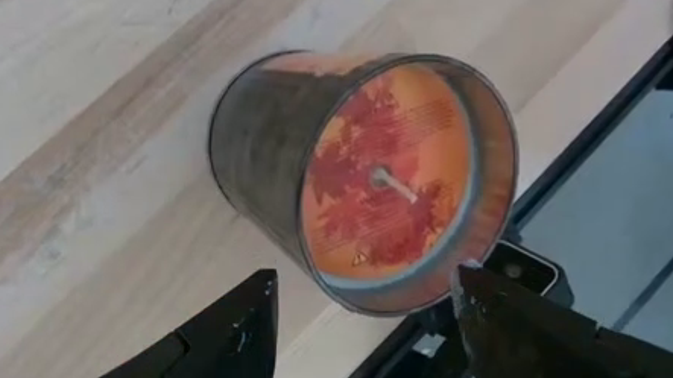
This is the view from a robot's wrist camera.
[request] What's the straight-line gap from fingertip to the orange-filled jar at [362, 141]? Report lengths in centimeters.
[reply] 4.3 centimeters.
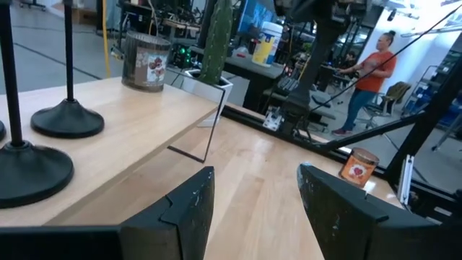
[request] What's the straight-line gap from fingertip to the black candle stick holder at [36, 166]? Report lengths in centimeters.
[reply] 17.6 centimeters.
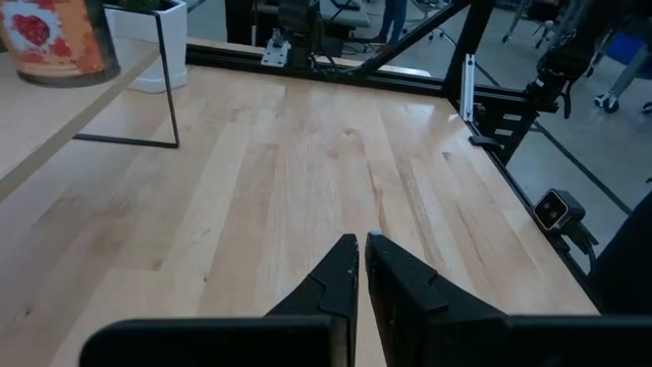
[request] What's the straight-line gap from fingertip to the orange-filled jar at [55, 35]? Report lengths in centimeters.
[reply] 29.6 centimeters.
